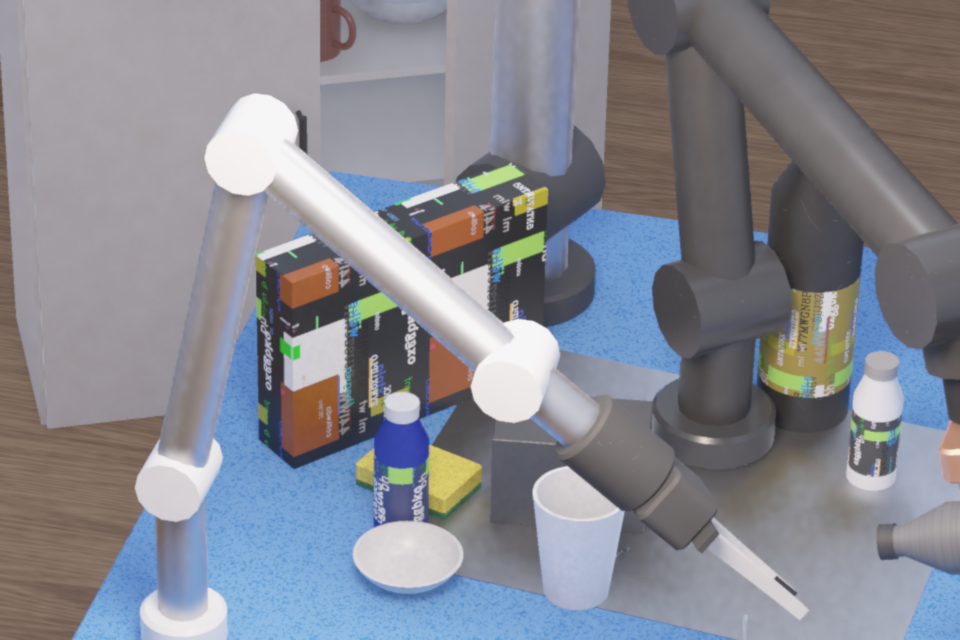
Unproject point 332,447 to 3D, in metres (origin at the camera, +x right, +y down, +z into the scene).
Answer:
(-0.135, 0.117, 3.263)

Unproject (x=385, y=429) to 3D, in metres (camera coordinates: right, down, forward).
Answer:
(-0.083, 0.096, 3.109)

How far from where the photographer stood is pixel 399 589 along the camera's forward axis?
306.7 centimetres

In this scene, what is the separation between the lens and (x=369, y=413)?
3272 mm

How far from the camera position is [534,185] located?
3283 mm

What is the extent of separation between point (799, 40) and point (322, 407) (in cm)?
271.1

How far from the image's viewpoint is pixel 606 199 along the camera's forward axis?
5370mm

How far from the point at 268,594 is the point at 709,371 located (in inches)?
18.01

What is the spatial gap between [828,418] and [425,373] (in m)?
0.38

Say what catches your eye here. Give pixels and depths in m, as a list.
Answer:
- bottle (819,310): 3.238 m

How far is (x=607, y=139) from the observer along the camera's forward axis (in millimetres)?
5521

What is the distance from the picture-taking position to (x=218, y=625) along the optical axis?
9.855ft

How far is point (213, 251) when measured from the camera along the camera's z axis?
109.82 inches

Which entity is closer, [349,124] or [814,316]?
[814,316]

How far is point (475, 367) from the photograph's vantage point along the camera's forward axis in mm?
2744

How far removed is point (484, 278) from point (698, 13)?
0.36 meters

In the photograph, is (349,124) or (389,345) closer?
(389,345)

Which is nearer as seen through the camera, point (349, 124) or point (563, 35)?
point (563, 35)
